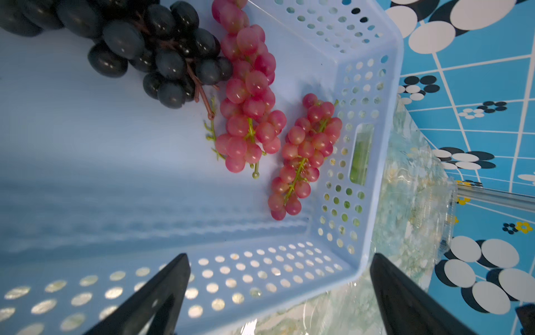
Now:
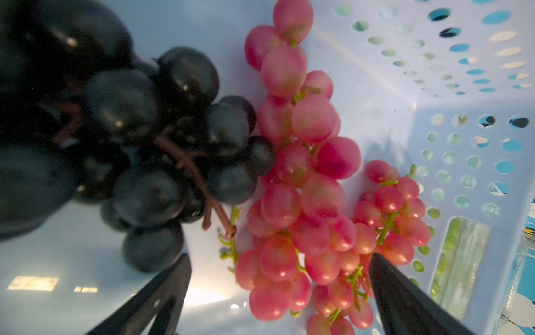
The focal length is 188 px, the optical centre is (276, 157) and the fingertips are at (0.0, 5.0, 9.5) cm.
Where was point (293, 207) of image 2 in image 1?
[242, 88]
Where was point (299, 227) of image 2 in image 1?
[247, 103]
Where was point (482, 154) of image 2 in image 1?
[370, 82]
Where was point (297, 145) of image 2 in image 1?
[243, 60]
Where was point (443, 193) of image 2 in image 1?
[353, 113]
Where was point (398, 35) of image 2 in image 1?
[310, 14]
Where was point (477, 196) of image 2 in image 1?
[368, 108]
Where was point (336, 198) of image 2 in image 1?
[264, 81]
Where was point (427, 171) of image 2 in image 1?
[345, 102]
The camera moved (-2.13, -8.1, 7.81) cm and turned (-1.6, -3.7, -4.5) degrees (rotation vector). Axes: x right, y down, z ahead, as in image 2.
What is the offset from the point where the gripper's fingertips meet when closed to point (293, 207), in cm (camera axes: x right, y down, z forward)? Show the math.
In image 1: (242, 88)
Lens distortion: small, but non-square pixels can throw off triangulation
Depth ≈ 8.2 cm
Right of the camera = (x - centre x) * depth / focal length = (293 - 276) * 8.2 / 188 = 0.7 cm
Down from the camera = (y - centre y) * depth / focal length = (207 - 157) * 8.2 / 188 = 2.2 cm
Offset = (right, down, depth) - fingertips = (0.7, 2.2, 8.2) - (0.0, 5.0, 9.5) = (0.7, -2.8, -1.3) cm
Would closing now pinch that exact spot? no
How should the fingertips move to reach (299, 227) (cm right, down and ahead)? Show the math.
In image 1: (247, 103)
Lens distortion: small, but non-square pixels can throw off triangulation
Depth ≈ 8.6 cm
Right of the camera ≈ 1.0 cm
Down from the camera ≈ 3.0 cm
Offset = (right, down, depth) - fingertips = (1.0, 3.0, 8.6) - (0.0, 5.0, 9.5) = (1.0, -2.0, -0.9) cm
Would closing now pinch that exact spot? no
